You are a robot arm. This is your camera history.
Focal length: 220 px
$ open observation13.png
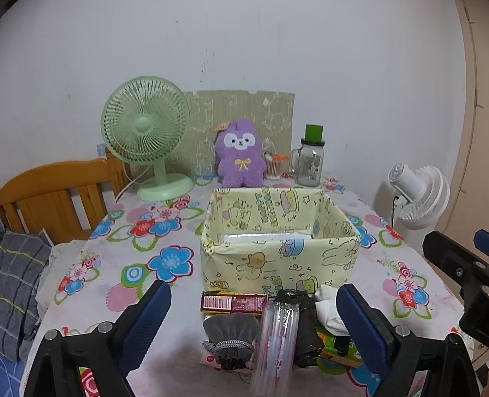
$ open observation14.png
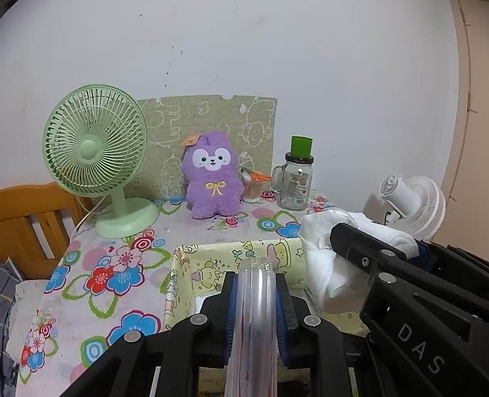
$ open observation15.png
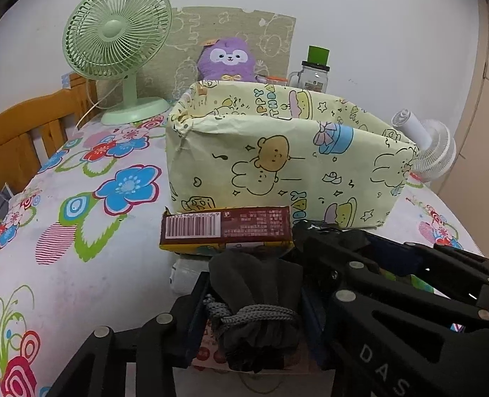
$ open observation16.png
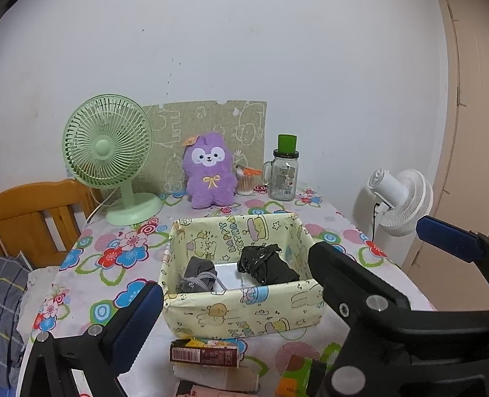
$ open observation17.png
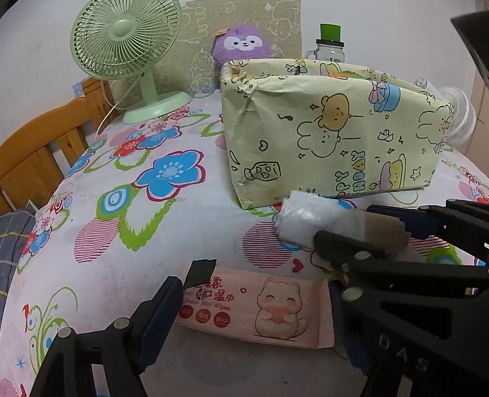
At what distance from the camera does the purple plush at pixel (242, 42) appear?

~42.0 cm

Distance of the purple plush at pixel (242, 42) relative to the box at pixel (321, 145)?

~44.8 cm

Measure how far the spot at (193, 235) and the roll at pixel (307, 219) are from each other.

~8.2 cm

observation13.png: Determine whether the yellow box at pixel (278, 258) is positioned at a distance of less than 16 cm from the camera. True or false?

false

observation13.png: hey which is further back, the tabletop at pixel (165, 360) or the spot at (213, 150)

the spot at (213, 150)

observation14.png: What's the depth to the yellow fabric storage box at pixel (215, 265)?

~26.2 cm

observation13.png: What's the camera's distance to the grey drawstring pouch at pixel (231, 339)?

~17.2 cm

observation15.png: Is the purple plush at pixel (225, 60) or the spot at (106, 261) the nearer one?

the spot at (106, 261)

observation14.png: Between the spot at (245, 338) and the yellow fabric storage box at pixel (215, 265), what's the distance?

~19.0 cm

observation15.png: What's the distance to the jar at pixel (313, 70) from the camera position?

~44.8 cm

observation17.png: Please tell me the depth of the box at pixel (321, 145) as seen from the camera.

~12.9 cm

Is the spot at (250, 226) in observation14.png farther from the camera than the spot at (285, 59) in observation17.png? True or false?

true

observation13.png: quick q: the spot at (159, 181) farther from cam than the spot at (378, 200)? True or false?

false

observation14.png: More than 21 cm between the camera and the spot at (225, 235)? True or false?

true

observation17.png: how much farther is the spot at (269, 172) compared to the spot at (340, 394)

~7.3 cm

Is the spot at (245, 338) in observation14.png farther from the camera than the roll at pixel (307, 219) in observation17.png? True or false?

false

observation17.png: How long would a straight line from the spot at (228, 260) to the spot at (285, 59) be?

~22.8 cm

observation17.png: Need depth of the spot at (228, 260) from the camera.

~13.6 cm

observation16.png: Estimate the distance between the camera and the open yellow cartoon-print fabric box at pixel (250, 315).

~21.1 cm

